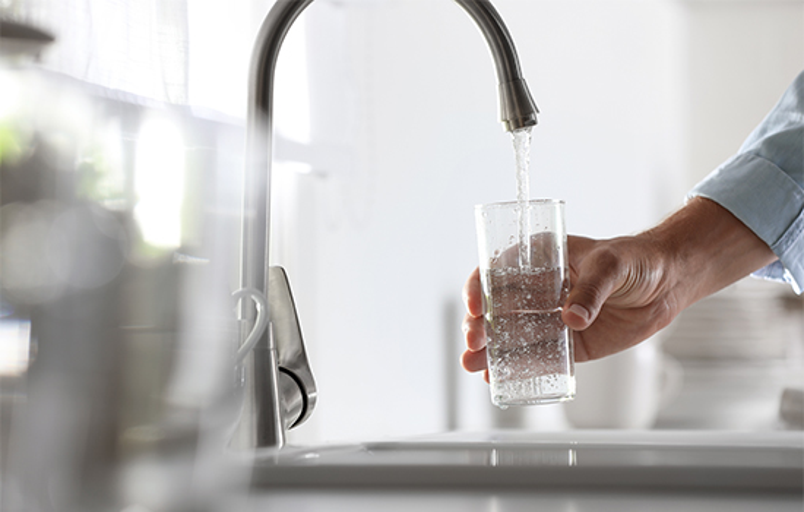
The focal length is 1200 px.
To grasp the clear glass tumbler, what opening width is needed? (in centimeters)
roughly 6 cm
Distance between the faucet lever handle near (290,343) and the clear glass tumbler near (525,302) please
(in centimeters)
Roughly 17 cm.
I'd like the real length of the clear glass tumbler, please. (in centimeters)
Roughly 14 cm at its longest.
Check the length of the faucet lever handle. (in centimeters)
11 cm.
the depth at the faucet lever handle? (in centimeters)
That's 82 cm.
